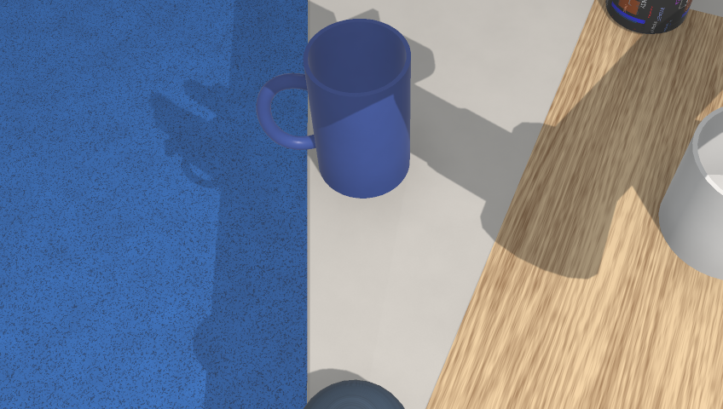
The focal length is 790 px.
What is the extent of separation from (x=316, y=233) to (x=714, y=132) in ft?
0.894

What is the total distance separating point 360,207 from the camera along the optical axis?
0.563 metres

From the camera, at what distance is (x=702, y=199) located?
18.88 inches

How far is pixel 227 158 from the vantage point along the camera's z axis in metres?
1.533

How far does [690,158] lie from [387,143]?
18.9 centimetres

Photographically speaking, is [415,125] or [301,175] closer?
[415,125]

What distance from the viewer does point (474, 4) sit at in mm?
676

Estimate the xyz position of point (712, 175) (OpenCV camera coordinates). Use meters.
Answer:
(0.248, -0.020, 0.559)

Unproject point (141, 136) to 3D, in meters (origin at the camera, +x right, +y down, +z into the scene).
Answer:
(-0.438, -0.135, 1.573)

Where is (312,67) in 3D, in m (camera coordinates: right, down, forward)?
(-0.032, -0.089, 0.516)

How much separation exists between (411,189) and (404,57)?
4.12 inches

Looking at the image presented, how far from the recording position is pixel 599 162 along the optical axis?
0.575m

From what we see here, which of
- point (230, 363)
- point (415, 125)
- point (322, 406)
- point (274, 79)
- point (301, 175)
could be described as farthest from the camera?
point (301, 175)

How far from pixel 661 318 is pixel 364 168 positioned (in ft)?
0.707

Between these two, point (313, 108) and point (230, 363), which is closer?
point (313, 108)

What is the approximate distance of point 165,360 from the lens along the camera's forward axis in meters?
1.301

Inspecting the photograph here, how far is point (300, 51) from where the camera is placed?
1.686 m

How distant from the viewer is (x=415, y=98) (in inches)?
24.36

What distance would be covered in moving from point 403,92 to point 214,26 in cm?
133.0

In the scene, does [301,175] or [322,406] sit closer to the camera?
[322,406]

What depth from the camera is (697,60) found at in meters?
0.627

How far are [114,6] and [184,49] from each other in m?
0.230

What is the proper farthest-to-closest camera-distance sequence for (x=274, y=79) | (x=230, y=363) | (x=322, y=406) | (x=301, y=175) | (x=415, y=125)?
(x=301, y=175) → (x=230, y=363) → (x=415, y=125) → (x=274, y=79) → (x=322, y=406)
